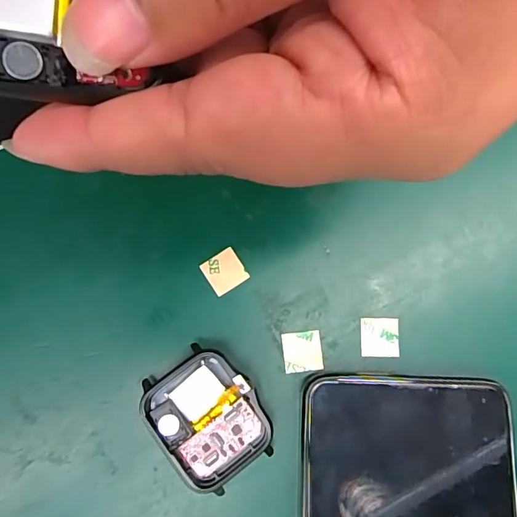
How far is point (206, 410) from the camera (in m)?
0.15
